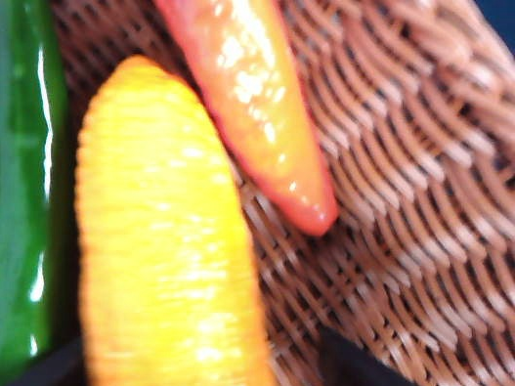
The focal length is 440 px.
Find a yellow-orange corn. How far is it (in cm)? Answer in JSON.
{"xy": [168, 294], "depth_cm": 9.9}
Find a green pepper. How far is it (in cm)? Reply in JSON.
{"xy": [12, 216], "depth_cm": 11.9}
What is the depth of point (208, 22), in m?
0.111
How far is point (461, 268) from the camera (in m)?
0.118
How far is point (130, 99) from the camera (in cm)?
11.0
